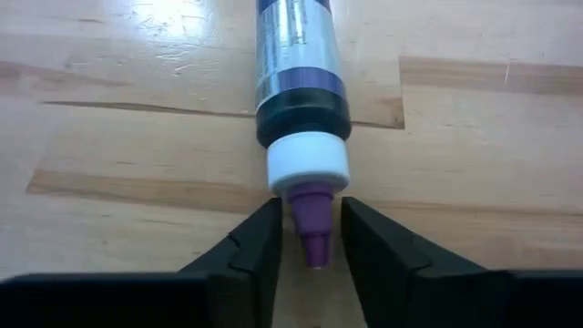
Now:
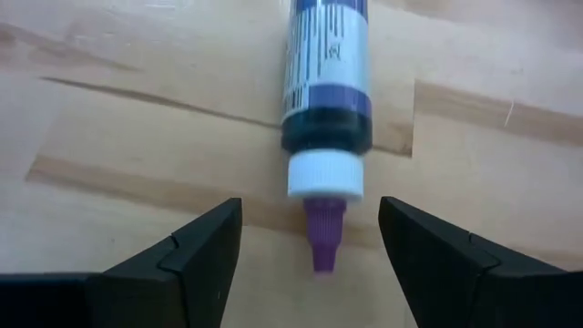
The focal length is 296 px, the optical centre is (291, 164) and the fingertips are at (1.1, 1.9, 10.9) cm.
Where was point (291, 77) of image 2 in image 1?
[261, 69]
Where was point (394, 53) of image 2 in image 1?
[375, 37]
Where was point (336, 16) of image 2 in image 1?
[297, 7]
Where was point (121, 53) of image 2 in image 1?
[113, 72]
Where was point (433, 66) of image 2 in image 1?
[417, 40]
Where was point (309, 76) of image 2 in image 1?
[276, 65]
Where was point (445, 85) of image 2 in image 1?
[432, 56]
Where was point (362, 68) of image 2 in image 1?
[327, 49]
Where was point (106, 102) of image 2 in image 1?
[99, 116]
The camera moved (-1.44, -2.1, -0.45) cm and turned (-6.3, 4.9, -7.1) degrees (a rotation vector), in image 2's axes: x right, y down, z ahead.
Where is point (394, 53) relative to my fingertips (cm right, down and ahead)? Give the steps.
Match in image 1: (375, 37)
Lens distortion: small
Without the rotation = (375, 37) rotated by (6.3, -4.9, 7.1) degrees = (369, 10)
Parallax in y = 10 - 53 = -43 px
Pixels from centre = 10 - 164 = -154 px
Depth = (focal length * move down - pixels from centre * move ahead) / parallax = (296 * (-2.1) - (-154) * (-0.45)) / (-43) = (-621.6 - 69.3) / (-43) = -690.9 / (-43) = 16.1 cm
Right of the camera = (x - centre x) * depth / focal length = (394 - 291) * 16.1 / 296 = 5.6 cm
Down from the camera = (y - centre y) * depth / focal length = (53 - 164) * 16.1 / 296 = -6.0 cm
From the fingertips = (right, down, depth) - fingertips = (5.6, -6.0, 16.1) - (1.1, 1.9, 10.9) = (4.5, -7.9, 5.2) cm
Between the fingers? no
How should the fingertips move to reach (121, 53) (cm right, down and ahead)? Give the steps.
Match in image 1: (113, 72)
Lens distortion: small
Without the rotation = (113, 72) rotated by (6.3, -4.9, 7.1) degrees = (83, 3)
Parallax in y = 3 - 53 = -50 px
Pixels from centre = 3 - 164 = -161 px
Depth = (focal length * move down - pixels from centre * move ahead) / parallax = (296 * (-2.1) - (-161) * (-0.45)) / (-50) = (-621.6 - 72.45) / (-50) = -694.05 / (-50) = 13.9 cm
Right of the camera = (x - centre x) * depth / focal length = (121 - 291) * 13.9 / 296 = -8.0 cm
Down from the camera = (y - centre y) * depth / focal length = (53 - 164) * 13.9 / 296 = -5.2 cm
From the fingertips = (right, down, depth) - fingertips = (-8.0, -5.2, 13.9) - (1.1, 1.9, 10.9) = (-9.1, -7.1, 3.0) cm
Between the fingers? no
